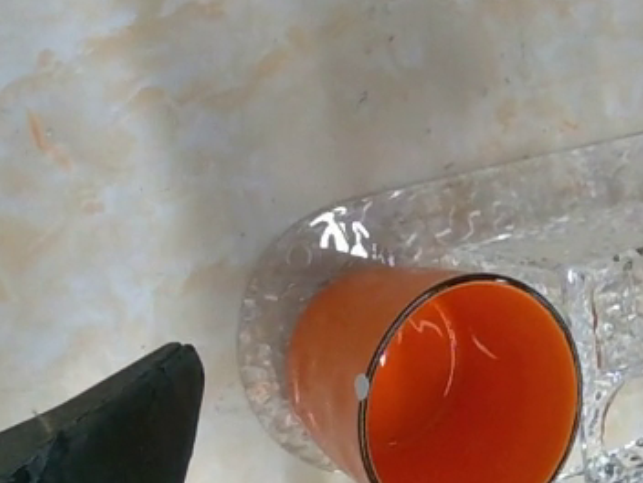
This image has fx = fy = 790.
Q1. Which is farther from the spot the photo was taken from, the surface at <590, 271> or the surface at <342, 231>?
A1. the surface at <342, 231>

Q2. Depth estimate for the surface at <342, 421>, please. Give it in centimeters.
A2. 25.6 cm

Q3. How far off is the surface at <4, 341> from whoever took this picture? Give it in centimeters.
A3. 29.1 cm

Q4. What is the depth value of the surface at <614, 28>? Give it in centimeters.
A4. 38.1 cm

Q5. The surface at <342, 421> is how far from the surface at <481, 246>? Give it in centimeters.
A5. 12.3 cm

